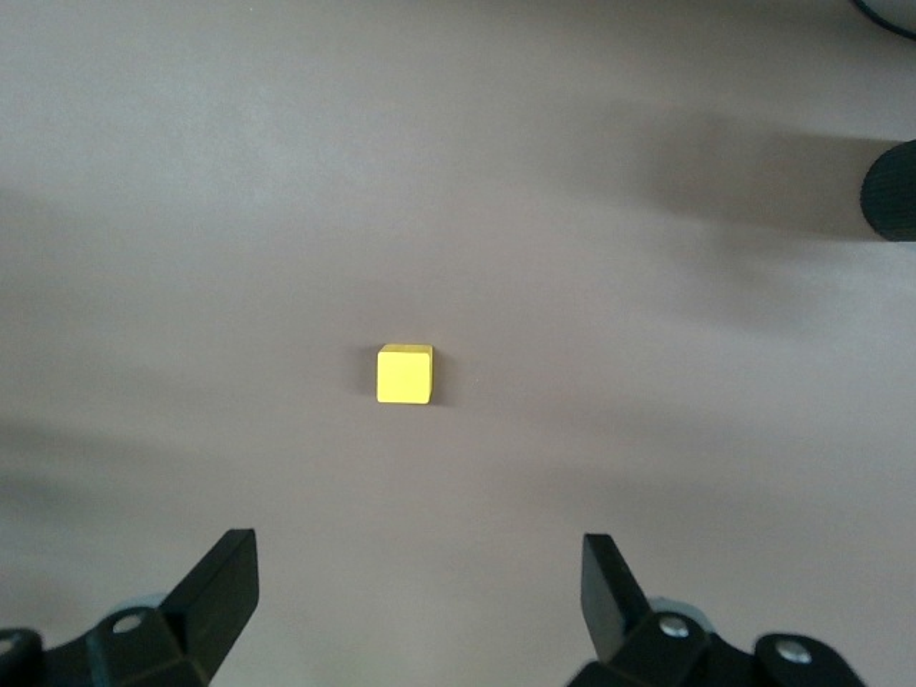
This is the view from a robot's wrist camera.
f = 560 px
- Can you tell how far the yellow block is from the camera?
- 0.526 meters
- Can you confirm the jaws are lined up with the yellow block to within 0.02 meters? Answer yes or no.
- no
